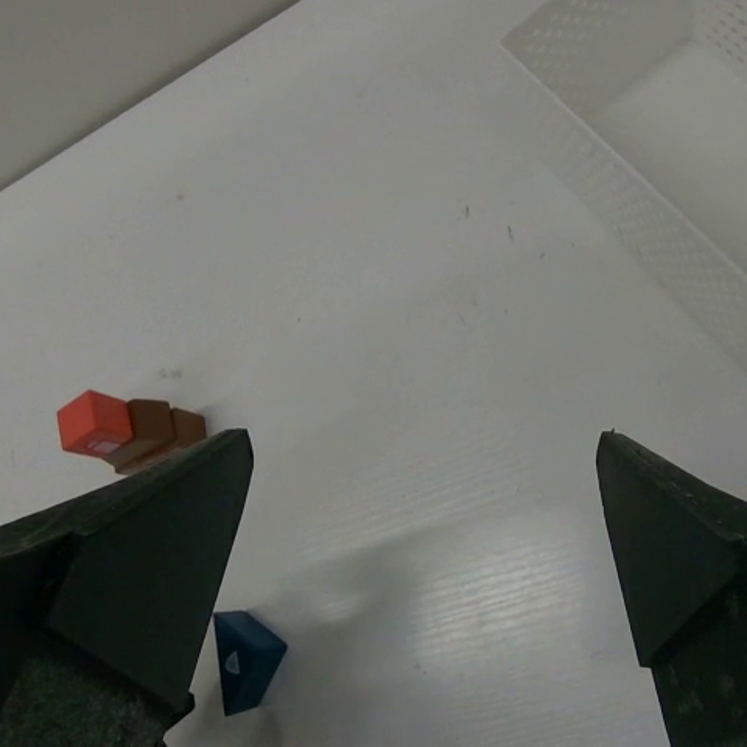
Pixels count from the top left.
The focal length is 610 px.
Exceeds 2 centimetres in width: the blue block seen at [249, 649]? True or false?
True
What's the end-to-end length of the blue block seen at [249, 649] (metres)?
0.05 metres
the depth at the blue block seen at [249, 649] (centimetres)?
35 centimetres
